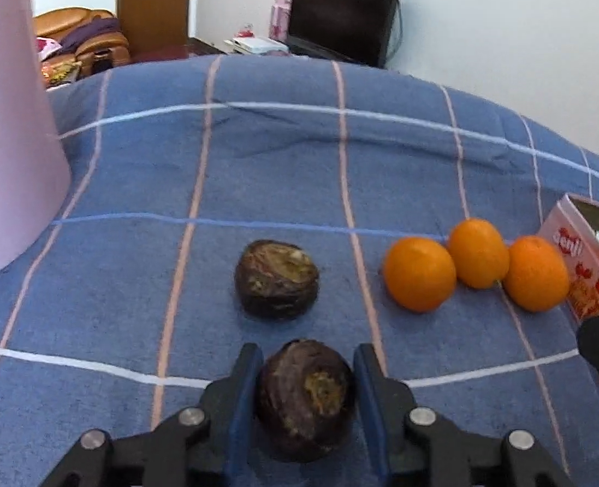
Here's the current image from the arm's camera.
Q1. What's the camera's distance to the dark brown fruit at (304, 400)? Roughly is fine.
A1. About 0.09 metres.

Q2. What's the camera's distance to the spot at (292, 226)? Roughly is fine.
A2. About 0.18 metres.

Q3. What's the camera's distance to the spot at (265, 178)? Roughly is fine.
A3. About 0.20 metres.

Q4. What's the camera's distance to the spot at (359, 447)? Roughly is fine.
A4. About 0.11 metres.

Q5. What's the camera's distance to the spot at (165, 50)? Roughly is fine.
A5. About 3.25 metres.

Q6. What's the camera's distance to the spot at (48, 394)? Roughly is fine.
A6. About 0.10 metres.

